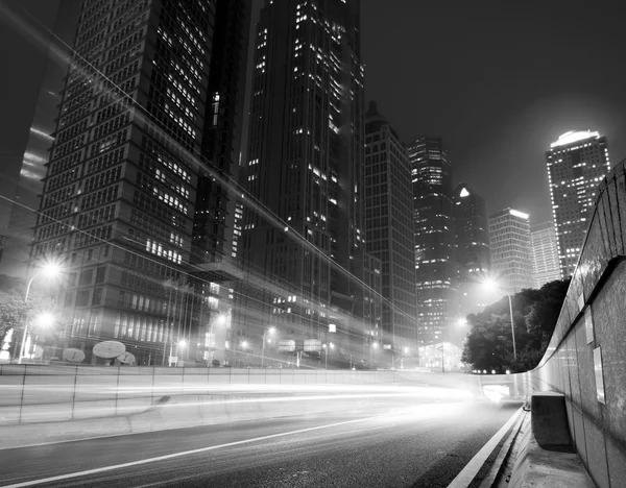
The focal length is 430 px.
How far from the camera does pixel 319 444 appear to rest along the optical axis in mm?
9117

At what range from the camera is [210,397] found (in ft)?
50.4

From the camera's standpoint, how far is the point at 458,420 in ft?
48.2

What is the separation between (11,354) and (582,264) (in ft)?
267

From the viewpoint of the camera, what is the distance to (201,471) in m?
6.48

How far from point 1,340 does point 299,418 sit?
43.8m

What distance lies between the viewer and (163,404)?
1445 cm

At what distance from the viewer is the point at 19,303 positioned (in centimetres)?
4247

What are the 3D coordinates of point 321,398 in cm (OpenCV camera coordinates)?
(43, 760, 2111)

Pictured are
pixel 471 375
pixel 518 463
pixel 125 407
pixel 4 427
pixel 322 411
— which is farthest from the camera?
pixel 471 375

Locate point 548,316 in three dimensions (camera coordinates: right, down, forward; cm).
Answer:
(2831, 872, 5178)

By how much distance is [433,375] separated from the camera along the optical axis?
121 feet

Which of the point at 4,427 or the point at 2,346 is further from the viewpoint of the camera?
the point at 2,346

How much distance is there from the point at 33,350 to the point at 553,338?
269 feet

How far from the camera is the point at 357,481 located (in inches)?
241

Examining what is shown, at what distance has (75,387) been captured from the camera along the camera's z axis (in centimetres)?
1228

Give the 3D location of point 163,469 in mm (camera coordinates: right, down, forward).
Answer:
(-2288, 3452, 6578)

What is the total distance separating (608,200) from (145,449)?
28.8 ft

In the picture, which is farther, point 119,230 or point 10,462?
point 119,230

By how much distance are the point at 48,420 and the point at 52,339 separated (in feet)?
247

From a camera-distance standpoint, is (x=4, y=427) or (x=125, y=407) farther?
(x=125, y=407)

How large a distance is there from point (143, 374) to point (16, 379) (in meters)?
4.13

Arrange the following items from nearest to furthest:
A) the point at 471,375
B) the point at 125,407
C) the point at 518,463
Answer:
the point at 518,463
the point at 125,407
the point at 471,375
